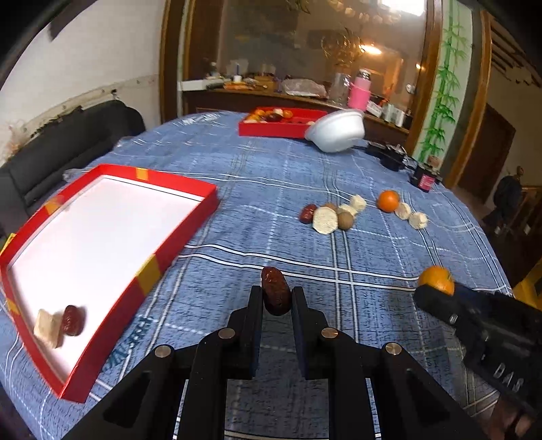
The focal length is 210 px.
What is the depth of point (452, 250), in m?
0.241
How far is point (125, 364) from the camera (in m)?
0.104
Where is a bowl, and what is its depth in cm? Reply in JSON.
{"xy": [335, 132], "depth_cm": 36.3}
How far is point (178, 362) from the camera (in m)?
0.063
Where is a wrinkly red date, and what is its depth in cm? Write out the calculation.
Location: (277, 295)
Opposite edges: (263, 292), (289, 289)
Apparent size = sqrt((289 - 263)**2 + (292 - 289)**2) = 26 px
True size ~ 1.5 cm
Depth = focal length * true size / apparent size = 210 * 1.5 / 26 = 12.1 cm
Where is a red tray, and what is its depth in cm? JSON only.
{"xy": [294, 127], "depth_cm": 43.6}
